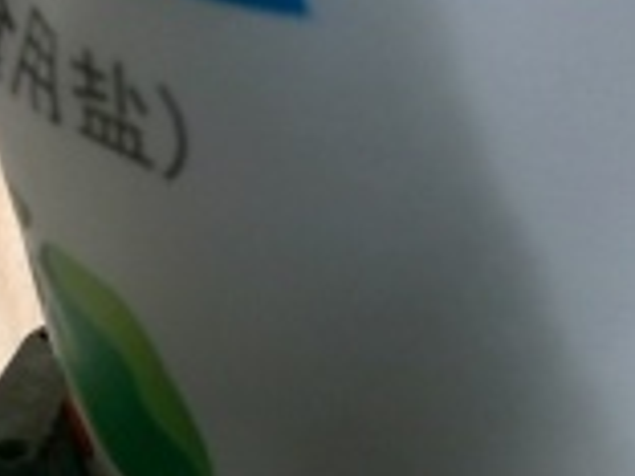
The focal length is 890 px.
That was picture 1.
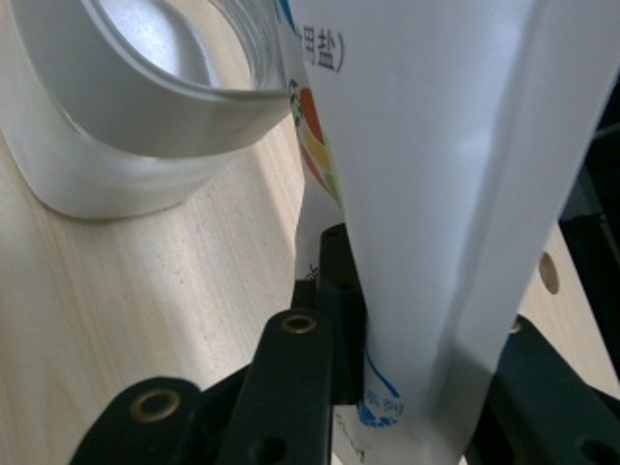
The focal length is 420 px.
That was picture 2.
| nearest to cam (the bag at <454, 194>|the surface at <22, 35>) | the bag at <454, 194> |
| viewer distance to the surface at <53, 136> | 0.129 m |
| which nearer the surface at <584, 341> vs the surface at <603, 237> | the surface at <584, 341> |
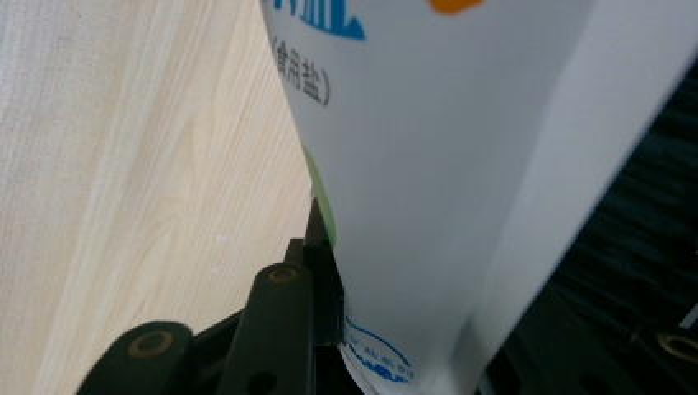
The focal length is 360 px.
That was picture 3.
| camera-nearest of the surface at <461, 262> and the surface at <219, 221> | the surface at <461, 262> |
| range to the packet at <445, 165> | 0.053 m |
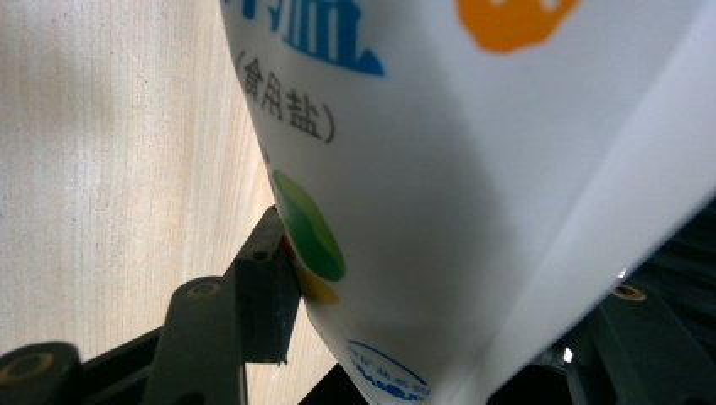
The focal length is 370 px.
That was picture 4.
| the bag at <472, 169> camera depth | 0.049 m |
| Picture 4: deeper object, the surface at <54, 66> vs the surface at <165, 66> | the surface at <165, 66> |
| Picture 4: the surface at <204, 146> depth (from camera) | 0.189 m |
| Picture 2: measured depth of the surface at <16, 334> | 0.151 m |
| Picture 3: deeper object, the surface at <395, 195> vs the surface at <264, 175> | the surface at <264, 175> |
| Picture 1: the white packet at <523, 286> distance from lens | 0.053 m |
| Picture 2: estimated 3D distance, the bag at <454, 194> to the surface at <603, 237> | 1.520 m |
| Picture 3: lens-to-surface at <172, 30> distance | 0.187 m |
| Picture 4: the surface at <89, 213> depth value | 0.149 m |
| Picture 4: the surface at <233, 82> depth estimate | 0.191 m |
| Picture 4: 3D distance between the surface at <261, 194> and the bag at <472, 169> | 0.204 m |
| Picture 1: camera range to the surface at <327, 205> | 0.053 m |
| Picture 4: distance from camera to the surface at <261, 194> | 0.238 m |
